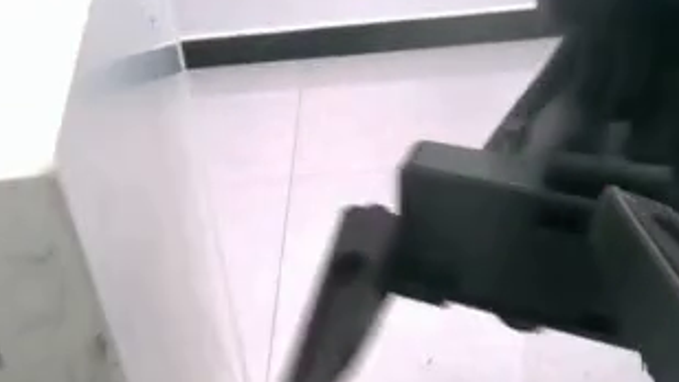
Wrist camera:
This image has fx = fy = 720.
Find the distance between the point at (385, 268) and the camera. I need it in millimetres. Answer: 198 mm
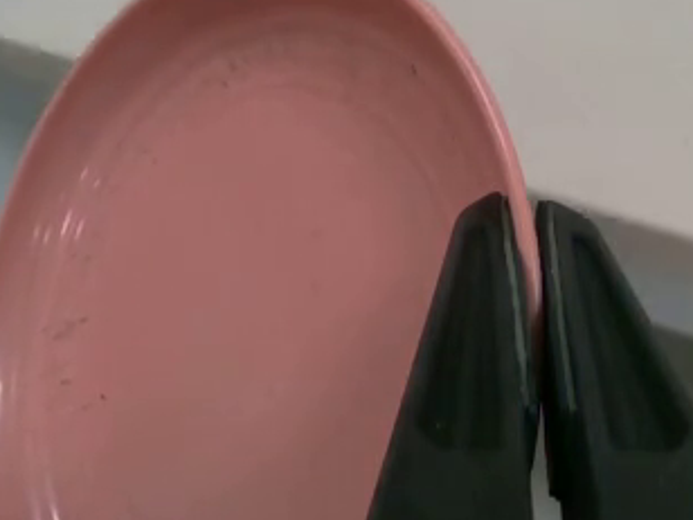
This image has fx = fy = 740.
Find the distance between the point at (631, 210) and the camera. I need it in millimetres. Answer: 217 mm
